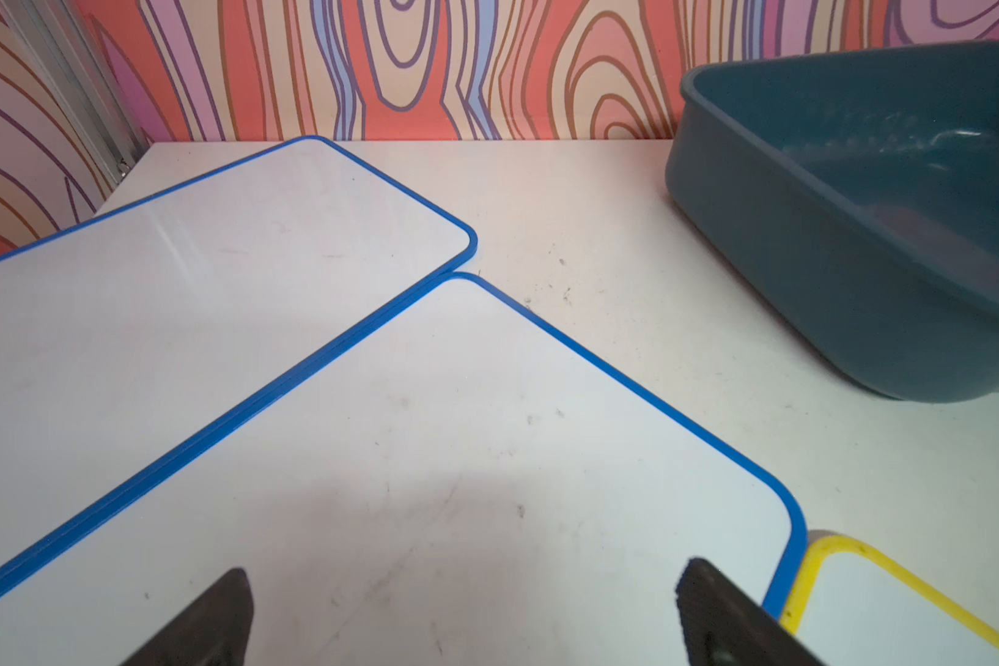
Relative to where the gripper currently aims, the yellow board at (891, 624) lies 160 mm right and 58 mm down.
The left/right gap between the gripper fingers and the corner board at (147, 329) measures 166 mm left.
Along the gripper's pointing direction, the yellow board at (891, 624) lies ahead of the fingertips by 30 mm.
